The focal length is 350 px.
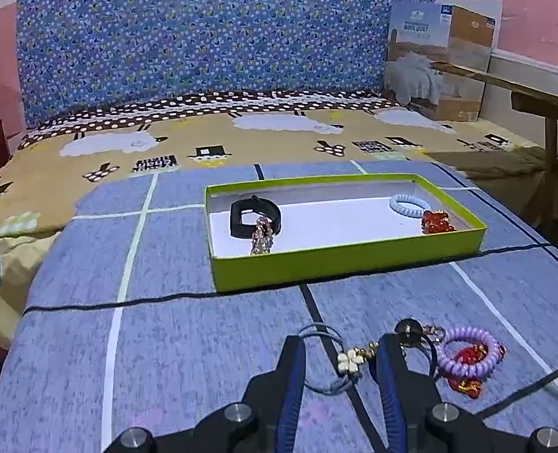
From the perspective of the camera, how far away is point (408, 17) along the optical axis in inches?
50.48

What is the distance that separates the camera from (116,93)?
127.9cm

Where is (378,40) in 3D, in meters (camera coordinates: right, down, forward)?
(0.440, -0.910, 1.470)

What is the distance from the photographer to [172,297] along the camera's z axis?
0.905 ft

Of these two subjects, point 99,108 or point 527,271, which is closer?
point 527,271

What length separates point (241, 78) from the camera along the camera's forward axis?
4.653 ft

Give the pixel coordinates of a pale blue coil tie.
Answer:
(410, 205)

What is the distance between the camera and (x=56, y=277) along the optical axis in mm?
291

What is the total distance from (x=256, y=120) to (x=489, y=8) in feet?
4.203

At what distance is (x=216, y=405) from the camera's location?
192 mm

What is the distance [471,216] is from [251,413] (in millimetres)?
355

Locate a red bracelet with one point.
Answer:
[467, 382]

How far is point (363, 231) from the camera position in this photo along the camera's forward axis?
0.370m

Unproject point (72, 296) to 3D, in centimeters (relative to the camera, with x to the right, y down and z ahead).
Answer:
(-18.9, 5.7, 27.1)

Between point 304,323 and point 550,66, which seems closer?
point 304,323

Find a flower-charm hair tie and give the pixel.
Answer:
(350, 362)

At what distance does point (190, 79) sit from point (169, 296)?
1303 mm

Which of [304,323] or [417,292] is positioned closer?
[304,323]

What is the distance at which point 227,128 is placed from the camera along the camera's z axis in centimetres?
102.3

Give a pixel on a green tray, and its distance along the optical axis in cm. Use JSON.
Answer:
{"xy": [345, 257], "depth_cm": 29.2}

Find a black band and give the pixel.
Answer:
(254, 214)

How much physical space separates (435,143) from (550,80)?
0.706 meters

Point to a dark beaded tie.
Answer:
(410,331)
